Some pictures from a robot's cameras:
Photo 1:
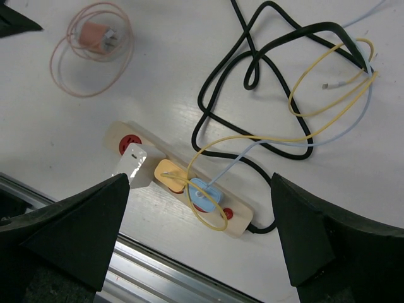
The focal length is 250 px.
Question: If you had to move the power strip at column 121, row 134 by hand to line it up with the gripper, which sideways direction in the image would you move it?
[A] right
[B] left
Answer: A

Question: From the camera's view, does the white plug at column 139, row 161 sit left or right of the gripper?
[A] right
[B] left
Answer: B

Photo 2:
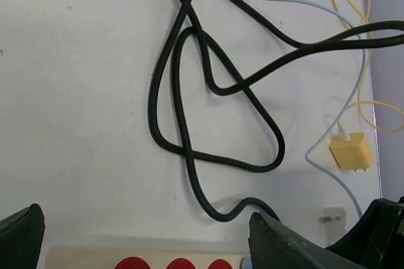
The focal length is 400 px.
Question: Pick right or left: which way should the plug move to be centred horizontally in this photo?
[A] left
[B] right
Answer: A

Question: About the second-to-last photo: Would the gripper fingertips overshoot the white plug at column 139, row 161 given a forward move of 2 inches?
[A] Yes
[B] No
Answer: B

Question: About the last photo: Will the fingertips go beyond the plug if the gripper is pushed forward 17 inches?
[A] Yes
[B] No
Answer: A

